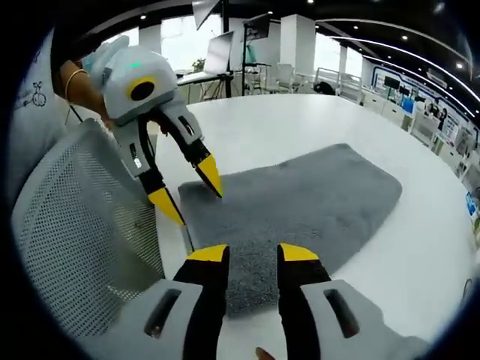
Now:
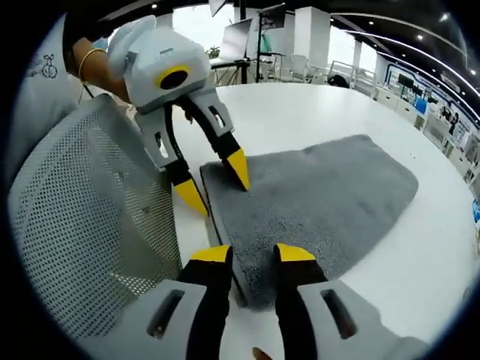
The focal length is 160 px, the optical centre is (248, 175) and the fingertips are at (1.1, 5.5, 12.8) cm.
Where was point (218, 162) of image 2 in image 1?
[196, 180]
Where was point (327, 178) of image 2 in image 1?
[306, 189]
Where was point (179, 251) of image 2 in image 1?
[162, 264]
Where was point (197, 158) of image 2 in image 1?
[176, 178]
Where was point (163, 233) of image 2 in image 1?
[149, 246]
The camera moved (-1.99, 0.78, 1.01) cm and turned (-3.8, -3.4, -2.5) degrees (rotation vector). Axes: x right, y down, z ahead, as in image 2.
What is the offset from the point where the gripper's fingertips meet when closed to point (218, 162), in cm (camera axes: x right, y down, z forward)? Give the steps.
Same point in image 1: (196, 180)
Lens distortion: too large to triangulate
Estimated depth ≈ 21.0 cm
Right of the camera = (x - centre x) * depth / focal length = (218 - 248) * 21.0 / 160 = -3.9 cm
Down from the camera = (y - centre y) * depth / focal length = (162 - 175) * 21.0 / 160 = -1.7 cm
Offset = (right, down, depth) - fingertips = (-3.9, -1.7, 21.0) - (1.1, 5.5, 12.8) = (-5.0, -7.2, 8.2) cm
Between the fingers? no
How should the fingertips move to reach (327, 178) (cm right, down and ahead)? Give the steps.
Same point in image 1: (306, 189)
Lens distortion: too large to triangulate
Estimated depth ≈ 21.4 cm
Right of the camera ≈ 11.6 cm
Down from the camera ≈ 0.4 cm
Offset = (right, down, depth) - fingertips = (11.6, 0.4, 21.4) - (1.1, 5.5, 12.8) = (10.5, -5.1, 8.6) cm
Between the fingers? no
